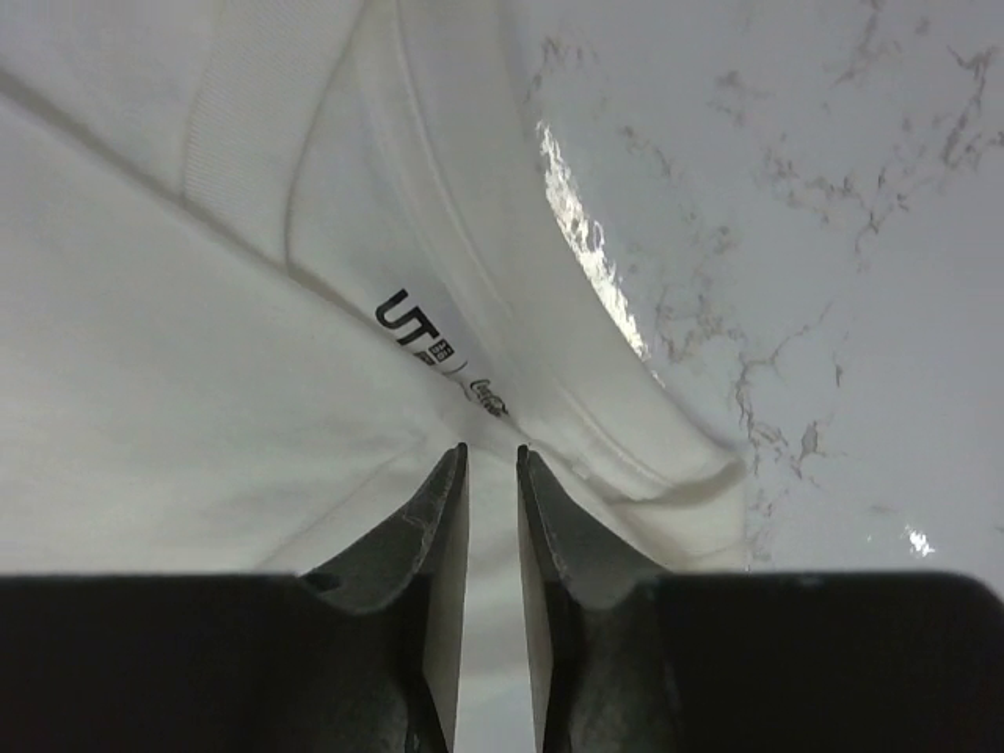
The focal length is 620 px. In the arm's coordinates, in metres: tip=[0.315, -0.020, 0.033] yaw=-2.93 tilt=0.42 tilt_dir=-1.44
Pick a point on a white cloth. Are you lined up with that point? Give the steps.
White cloth: at (207, 414)
Going straight down, the gripper lands at: (488, 423)
Offset right in the picture ≈ -0.074 m
Offset up in the picture ≈ 0.005 m
Picture right, in the arm's axes = (cos(yaw), sin(yaw)) = (cos(-2.93), sin(-2.93)) = (-0.978, -0.210)
Picture up, in the arm's axes = (-sin(yaw), cos(yaw)) = (0.210, -0.978)
Move = offset right × picture right + offset up × picture up = -0.074 × (-0.978, -0.210) + 0.005 × (0.210, -0.978) = (0.073, 0.011) m
Target = tip + move = (0.315, -0.020) + (0.073, 0.011) = (0.388, -0.009) m
Length of the move = √(0.073² + 0.011²) = 0.074 m
Lined up (within 0.02 m)? 0.074 ≥ 0.02, so no
